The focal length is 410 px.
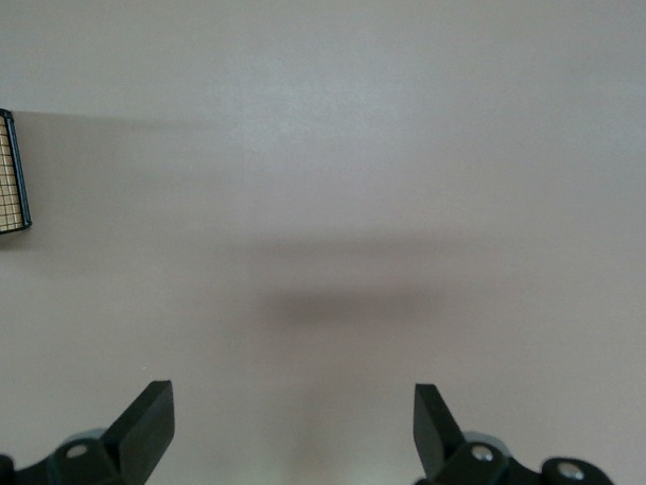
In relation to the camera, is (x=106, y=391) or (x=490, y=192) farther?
(x=106, y=391)

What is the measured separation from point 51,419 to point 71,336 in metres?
0.144

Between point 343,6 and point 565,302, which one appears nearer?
point 343,6

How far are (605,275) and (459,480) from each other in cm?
60.4

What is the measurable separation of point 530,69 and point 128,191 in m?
0.556

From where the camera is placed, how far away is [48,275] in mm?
583

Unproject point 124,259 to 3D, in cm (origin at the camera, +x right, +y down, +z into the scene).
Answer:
(-28.0, 2.4, 57.8)

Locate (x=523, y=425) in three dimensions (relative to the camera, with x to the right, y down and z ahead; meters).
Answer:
(0.306, 0.279, 0.619)

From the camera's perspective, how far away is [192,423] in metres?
0.625

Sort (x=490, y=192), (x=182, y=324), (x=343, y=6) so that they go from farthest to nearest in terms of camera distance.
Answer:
(x=182, y=324) → (x=490, y=192) → (x=343, y=6)

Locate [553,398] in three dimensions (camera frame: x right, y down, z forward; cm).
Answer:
(34.7, 23.5, 61.1)

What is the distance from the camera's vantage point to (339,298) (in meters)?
0.584

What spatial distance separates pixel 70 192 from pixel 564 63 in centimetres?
67.8

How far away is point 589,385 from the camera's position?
23.85 inches

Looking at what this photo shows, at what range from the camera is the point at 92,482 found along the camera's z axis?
9.7 cm

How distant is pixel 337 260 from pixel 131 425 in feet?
1.514

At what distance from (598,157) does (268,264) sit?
1.540 ft

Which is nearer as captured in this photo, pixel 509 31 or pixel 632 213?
pixel 509 31

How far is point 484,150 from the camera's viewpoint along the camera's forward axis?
0.544 m

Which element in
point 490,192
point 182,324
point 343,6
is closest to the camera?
point 343,6

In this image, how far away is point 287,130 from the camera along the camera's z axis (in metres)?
0.542

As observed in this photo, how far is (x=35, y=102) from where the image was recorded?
21.22 inches

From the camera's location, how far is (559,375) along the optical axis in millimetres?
603
